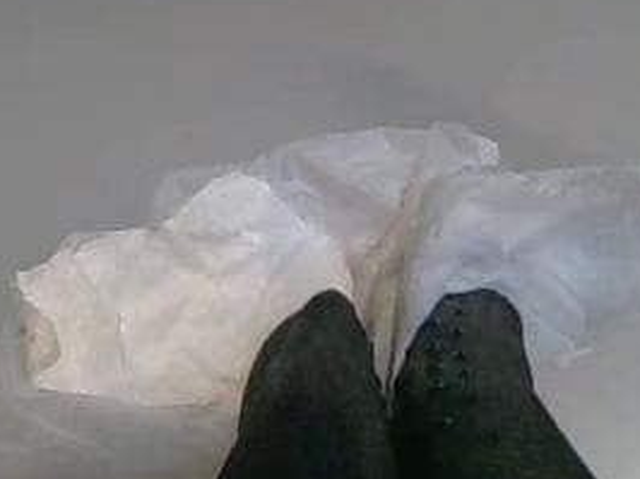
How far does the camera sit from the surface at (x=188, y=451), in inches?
Estimated at 4.4 inches.
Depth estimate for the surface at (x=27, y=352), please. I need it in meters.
The surface at (x=27, y=352) sits about 0.120 meters away.
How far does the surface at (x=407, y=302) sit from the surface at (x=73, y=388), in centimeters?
Roughly 4.1 centimeters in a straight line.
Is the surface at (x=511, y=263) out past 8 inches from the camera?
no
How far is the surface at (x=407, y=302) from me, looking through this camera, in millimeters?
I'd estimate 104 millimeters.
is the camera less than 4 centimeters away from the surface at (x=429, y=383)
no
